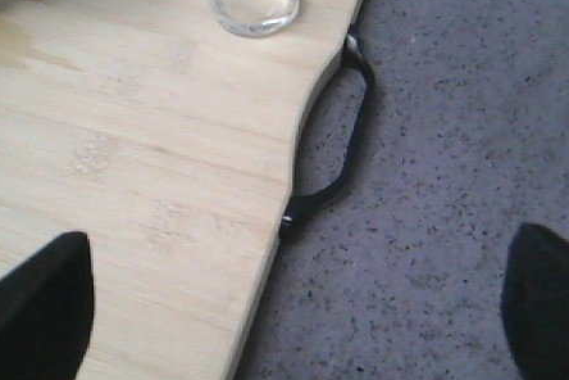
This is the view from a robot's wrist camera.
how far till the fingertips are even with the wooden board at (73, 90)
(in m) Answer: 0.171
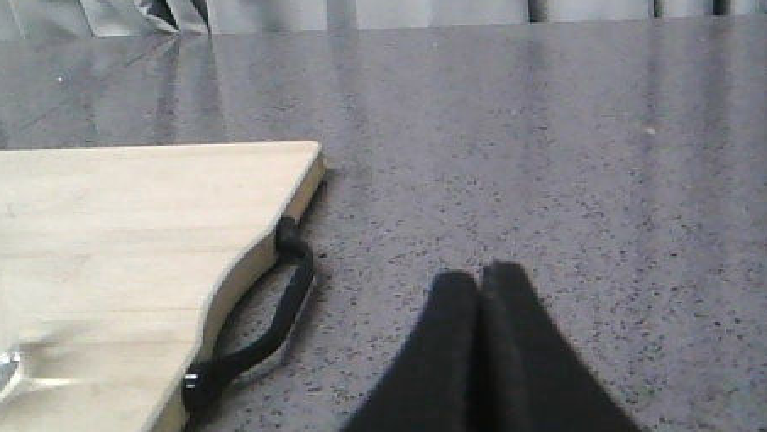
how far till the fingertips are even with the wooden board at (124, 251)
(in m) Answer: 0.194
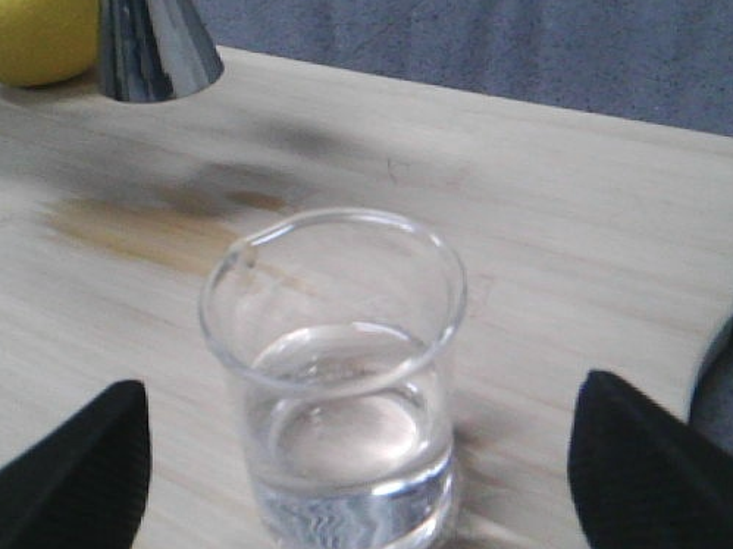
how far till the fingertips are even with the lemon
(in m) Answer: 0.229
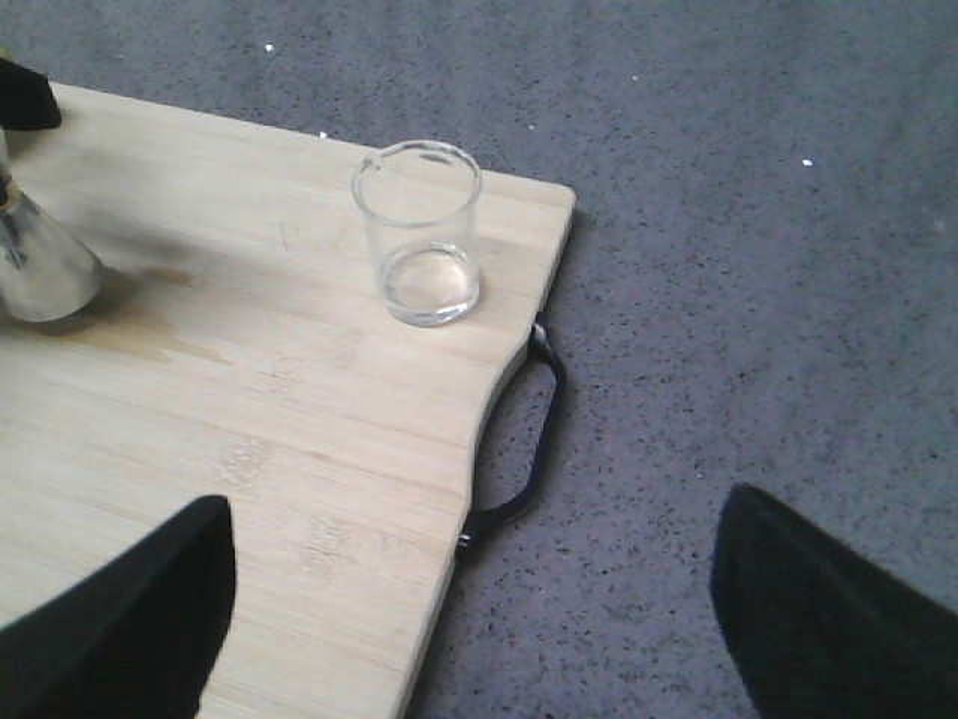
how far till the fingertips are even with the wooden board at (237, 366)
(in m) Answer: 0.177
